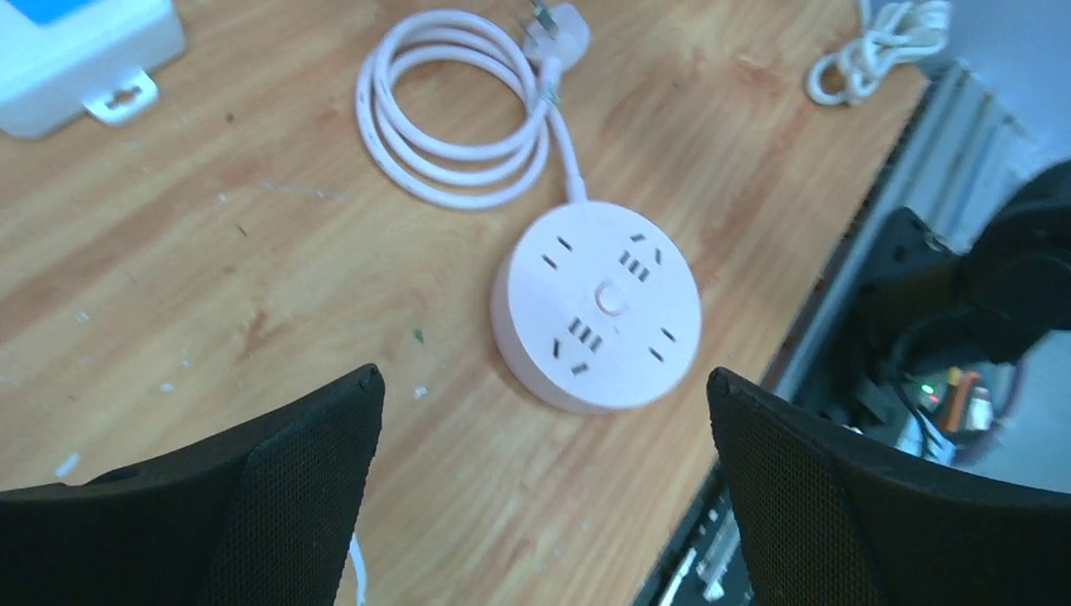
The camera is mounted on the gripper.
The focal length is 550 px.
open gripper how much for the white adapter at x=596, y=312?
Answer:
Roughly 103 mm.
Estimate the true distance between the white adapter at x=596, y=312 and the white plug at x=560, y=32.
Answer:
Roughly 153 mm.
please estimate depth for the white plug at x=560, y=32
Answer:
Roughly 287 mm.
